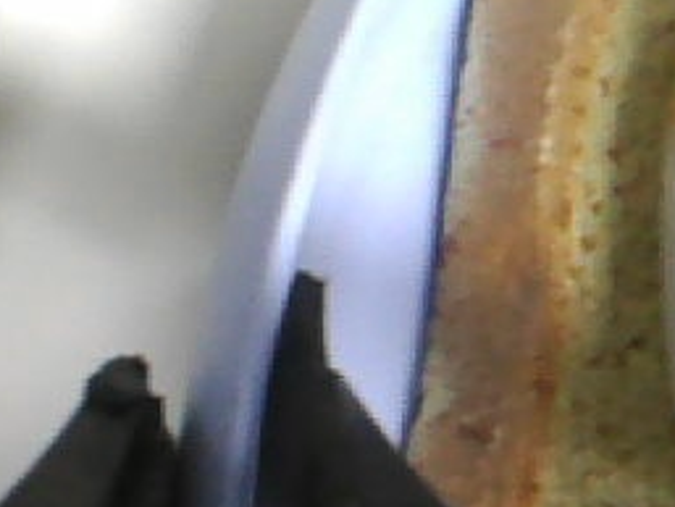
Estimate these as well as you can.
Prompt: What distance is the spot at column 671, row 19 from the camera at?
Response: 15.8 centimetres.

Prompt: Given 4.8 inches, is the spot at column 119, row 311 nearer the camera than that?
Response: No.

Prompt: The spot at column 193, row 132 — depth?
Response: The camera is 16.2 centimetres from the spot at column 193, row 132.

